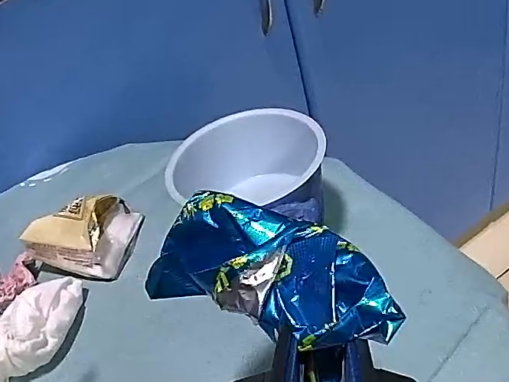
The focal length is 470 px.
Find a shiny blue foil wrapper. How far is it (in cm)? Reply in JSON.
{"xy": [263, 265], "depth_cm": 12.6}
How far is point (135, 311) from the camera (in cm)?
24.6
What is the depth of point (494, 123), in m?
0.797
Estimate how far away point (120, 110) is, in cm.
41.7
